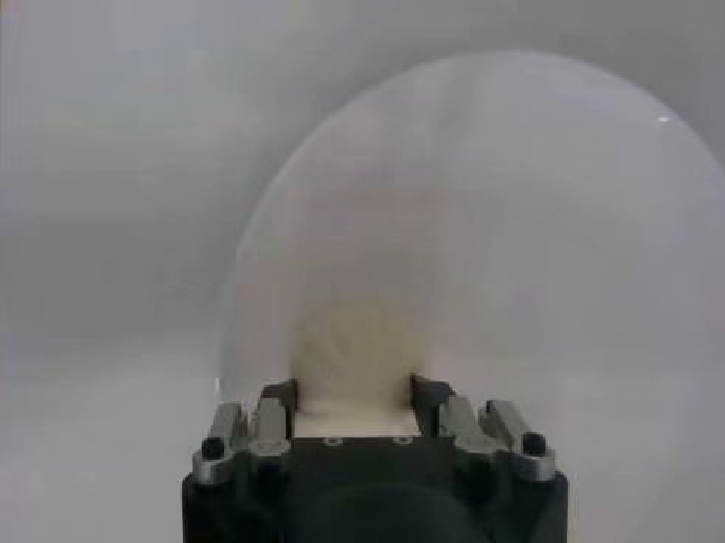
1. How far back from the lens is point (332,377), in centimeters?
Roughly 26.2 cm from the viewpoint.
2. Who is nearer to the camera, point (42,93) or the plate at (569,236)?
Point (42,93) is closer to the camera.
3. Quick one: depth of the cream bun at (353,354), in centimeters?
Close to 26.5 cm.
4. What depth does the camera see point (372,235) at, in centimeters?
I'd estimate 25.4 cm.
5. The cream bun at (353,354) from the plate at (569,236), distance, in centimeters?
Around 13.8 cm, point to point.
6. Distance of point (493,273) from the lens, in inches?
I'd say 10.7 in.
